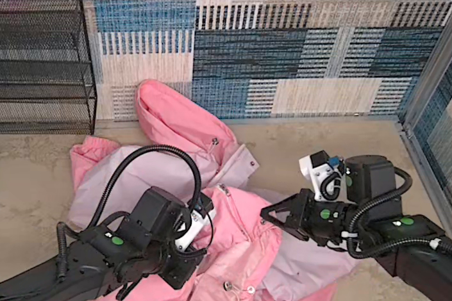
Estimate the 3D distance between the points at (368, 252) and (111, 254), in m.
0.327
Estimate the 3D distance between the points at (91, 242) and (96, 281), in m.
0.054
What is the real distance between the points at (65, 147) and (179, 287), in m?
0.544
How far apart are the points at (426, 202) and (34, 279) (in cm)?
90.8
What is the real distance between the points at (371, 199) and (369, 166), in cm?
4.5
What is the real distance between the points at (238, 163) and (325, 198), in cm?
32.4
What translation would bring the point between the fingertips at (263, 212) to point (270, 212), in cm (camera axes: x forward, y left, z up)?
-1.1, -1.1, 0.2
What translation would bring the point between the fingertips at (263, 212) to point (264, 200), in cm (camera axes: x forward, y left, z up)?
0.4, -0.3, 2.1
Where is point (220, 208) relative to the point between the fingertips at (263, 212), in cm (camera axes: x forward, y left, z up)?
-0.1, 7.4, 0.8
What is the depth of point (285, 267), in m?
0.929
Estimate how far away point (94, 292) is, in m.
0.593
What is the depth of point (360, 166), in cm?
67.6
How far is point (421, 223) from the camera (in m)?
0.628
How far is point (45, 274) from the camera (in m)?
0.542
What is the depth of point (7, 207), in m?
1.075
